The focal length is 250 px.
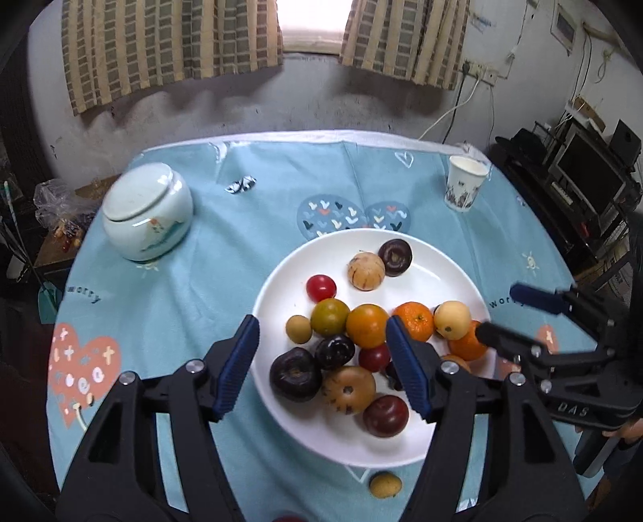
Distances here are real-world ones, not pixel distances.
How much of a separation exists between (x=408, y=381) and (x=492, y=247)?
358mm

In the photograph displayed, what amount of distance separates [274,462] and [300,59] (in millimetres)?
1009

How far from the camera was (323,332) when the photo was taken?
0.685ft

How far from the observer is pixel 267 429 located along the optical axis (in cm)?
17.5

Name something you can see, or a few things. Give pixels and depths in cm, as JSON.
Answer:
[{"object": "paper cup", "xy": [465, 183], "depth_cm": 33.8}, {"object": "desk", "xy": [193, 281], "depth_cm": 25.6}, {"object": "lidded jar", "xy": [147, 211], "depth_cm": 22.7}, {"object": "white plate", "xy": [281, 418], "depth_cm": 16.4}, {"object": "fruits", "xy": [357, 338], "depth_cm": 19.2}]

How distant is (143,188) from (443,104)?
112.7 cm

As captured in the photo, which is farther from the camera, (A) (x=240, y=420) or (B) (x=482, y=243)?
(B) (x=482, y=243)

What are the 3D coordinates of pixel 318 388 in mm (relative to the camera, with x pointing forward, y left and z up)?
(187, 3, -113)

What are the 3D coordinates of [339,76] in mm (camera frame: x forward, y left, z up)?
(742, -68, 661)

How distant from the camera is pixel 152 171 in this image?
25.0 cm

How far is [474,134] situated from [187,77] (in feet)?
4.135

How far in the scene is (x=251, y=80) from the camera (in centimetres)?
70.1

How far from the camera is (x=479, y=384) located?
6.6 centimetres

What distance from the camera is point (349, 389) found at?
17.7 centimetres

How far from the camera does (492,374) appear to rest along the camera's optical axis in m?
0.184

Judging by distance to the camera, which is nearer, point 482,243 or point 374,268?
point 374,268

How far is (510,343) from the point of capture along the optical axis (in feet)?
0.352

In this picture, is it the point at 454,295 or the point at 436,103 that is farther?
the point at 436,103
